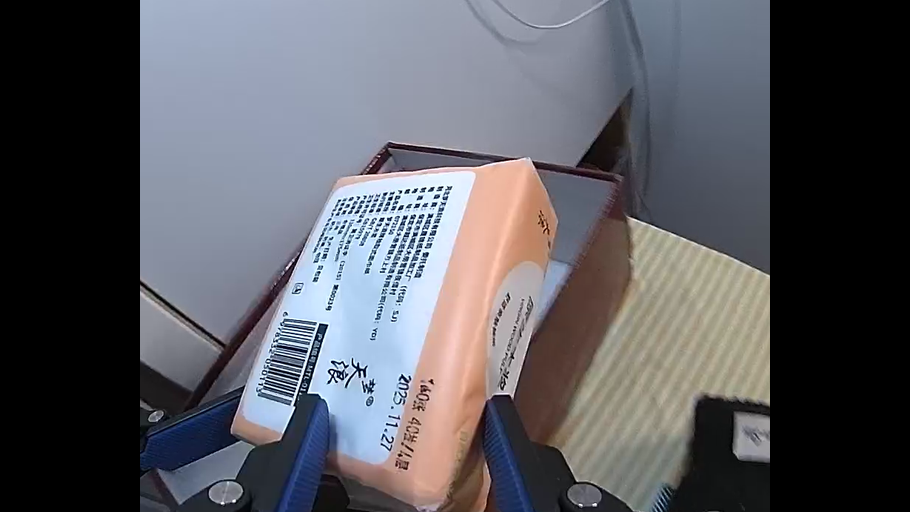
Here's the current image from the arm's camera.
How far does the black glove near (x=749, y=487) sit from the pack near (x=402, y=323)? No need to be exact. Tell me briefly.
Approximately 18 centimeters.
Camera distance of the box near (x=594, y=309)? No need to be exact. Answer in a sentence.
I'd say 25 centimeters.
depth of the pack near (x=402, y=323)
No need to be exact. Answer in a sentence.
I'd estimate 12 centimeters.
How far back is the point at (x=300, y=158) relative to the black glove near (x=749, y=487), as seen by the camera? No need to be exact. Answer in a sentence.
Depth difference is 13 centimeters.
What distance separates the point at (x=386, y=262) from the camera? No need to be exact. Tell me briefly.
Roughly 13 centimeters.
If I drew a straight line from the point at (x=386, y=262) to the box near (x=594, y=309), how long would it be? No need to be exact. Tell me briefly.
16 centimeters or so.
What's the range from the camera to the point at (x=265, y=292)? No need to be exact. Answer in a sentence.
The point at (x=265, y=292) sits about 29 centimeters away.
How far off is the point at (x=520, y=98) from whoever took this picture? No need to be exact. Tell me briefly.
Somewhere near 44 centimeters.
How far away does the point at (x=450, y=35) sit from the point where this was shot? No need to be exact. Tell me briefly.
Around 35 centimeters.
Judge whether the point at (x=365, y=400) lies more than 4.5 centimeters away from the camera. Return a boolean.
True
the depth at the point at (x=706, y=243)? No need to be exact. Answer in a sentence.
It's 73 centimeters away.
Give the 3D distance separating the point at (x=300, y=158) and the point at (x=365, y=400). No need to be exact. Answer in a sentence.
It comes to 22 centimeters.
